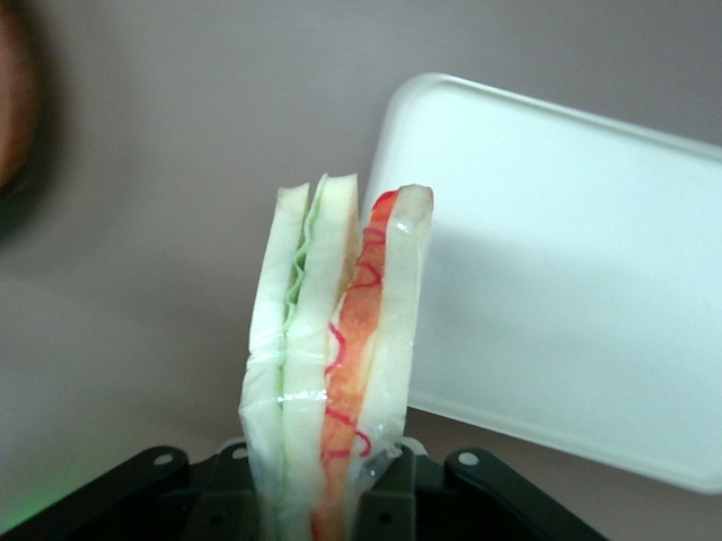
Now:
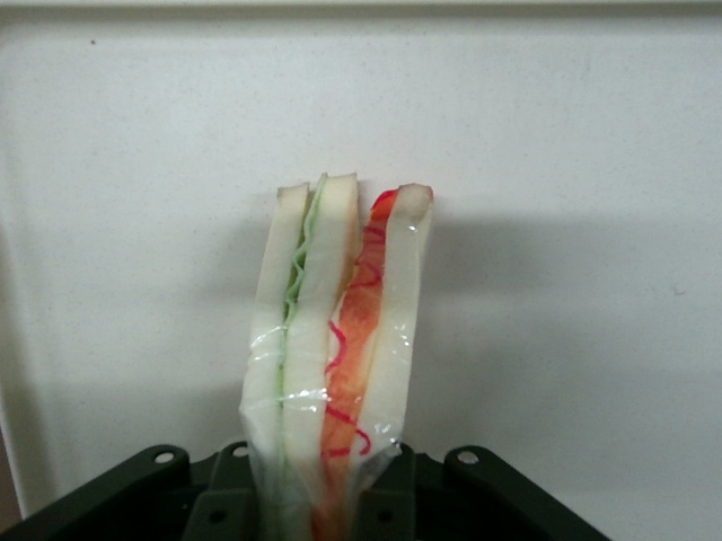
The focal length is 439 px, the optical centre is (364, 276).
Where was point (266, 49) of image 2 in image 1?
[549, 123]
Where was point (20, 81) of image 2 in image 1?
[427, 106]
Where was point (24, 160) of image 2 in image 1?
[411, 142]
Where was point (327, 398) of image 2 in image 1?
moved
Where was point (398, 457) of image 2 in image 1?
on the gripper
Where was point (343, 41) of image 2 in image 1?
[587, 130]
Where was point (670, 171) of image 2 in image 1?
out of view
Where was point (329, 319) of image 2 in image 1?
moved
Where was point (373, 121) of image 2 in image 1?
[586, 172]
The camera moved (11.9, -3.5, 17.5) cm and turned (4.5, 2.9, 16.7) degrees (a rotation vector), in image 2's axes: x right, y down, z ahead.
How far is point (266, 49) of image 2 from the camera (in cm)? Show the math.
In image 1: (549, 123)
Lens distortion: small
With the camera's turn undone = (549, 123) rotated by (-4.5, -2.9, -16.7) degrees = (475, 121)
Parallax in x = 475 - 266 = 209 px
Pixels from centre = 475 - 364 = 111 px
Depth = (focal length * move right - pixels from centre * move ahead) / parallax = (439 * 11.9 - 111 * 17.5) / 209 = (5224.1 - 1942.5) / 209 = 3281.6 / 209 = 15.7 cm
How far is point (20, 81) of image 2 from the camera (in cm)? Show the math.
In image 1: (427, 106)
Lens distortion: small
With the camera's turn undone = (427, 106) rotated by (-4.5, -2.9, -16.7) degrees = (358, 137)
Parallax in x = 358 - 20 = 338 px
Pixels from centre = 358 - 364 = -6 px
Depth = (focal length * move right - pixels from centre * move ahead) / parallax = (439 * 11.9 - (-6) * 17.5) / 338 = (5224.1 - (-105)) / 338 = 5329.1 / 338 = 15.8 cm
